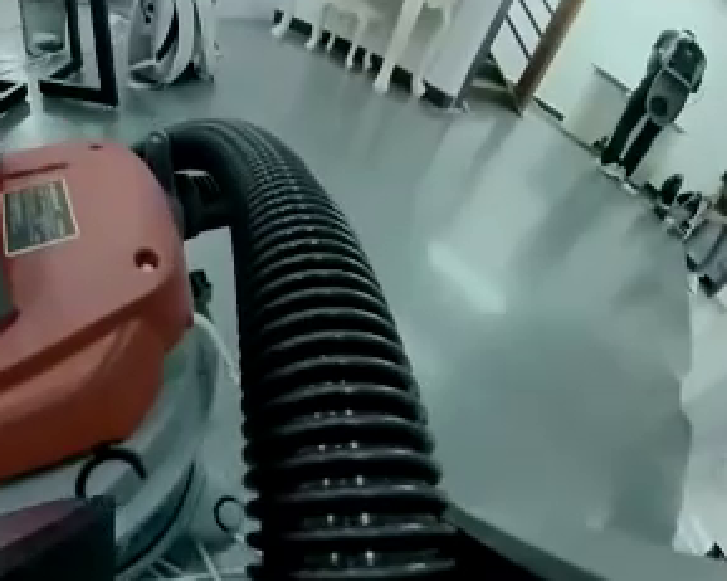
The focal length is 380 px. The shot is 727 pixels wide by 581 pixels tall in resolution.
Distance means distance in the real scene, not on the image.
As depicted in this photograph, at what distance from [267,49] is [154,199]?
244.2 cm

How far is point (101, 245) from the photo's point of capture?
16.1 cm

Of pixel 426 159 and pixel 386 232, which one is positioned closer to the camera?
pixel 386 232

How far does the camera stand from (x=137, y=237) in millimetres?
172

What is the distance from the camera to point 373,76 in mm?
2380

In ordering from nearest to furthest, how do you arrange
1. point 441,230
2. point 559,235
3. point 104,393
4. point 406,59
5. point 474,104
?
point 104,393 < point 441,230 < point 559,235 < point 406,59 < point 474,104

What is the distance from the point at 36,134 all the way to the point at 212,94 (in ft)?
2.42

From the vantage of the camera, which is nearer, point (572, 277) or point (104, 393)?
point (104, 393)

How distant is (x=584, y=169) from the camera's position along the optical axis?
304.1 cm

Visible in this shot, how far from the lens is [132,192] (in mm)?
191

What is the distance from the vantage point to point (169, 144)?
9.44 inches

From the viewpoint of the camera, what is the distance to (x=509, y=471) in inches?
28.62

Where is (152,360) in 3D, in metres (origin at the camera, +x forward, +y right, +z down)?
(0.177, -0.110, 0.037)

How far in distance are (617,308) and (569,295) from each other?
0.32 meters

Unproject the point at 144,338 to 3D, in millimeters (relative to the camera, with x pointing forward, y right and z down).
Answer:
(166, -107, 23)

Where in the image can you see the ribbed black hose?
(328, 494)

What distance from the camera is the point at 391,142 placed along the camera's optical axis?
164.4 centimetres

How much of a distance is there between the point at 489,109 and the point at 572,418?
2792 mm
